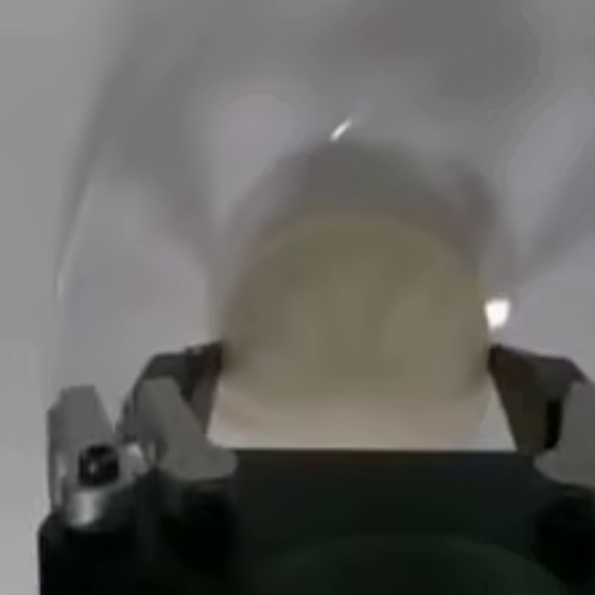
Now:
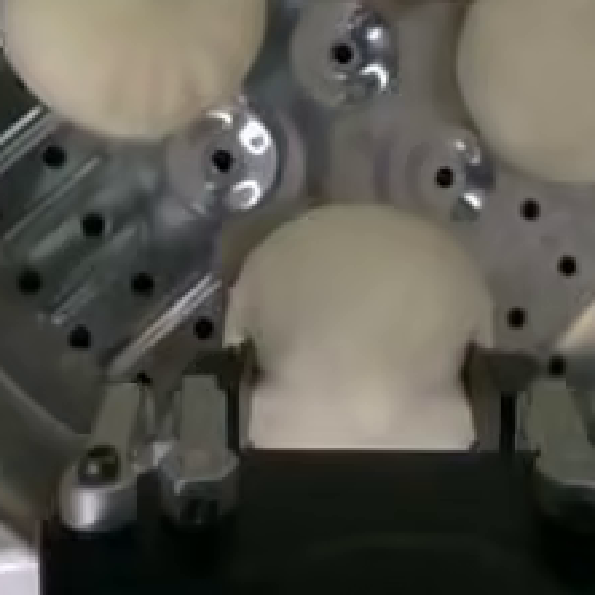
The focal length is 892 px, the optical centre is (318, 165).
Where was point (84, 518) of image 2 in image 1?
on the gripper
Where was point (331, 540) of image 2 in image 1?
on the gripper
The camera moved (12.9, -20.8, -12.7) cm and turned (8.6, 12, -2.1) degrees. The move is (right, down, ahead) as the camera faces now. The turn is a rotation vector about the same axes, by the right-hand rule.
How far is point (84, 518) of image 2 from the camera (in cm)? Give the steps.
Match in image 1: it moves with the camera, so can't triangulate
Depth by eye ~ 14.1 cm
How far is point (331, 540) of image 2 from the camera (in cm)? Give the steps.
Match in image 1: it moves with the camera, so can't triangulate
Depth by eye ~ 14.2 cm
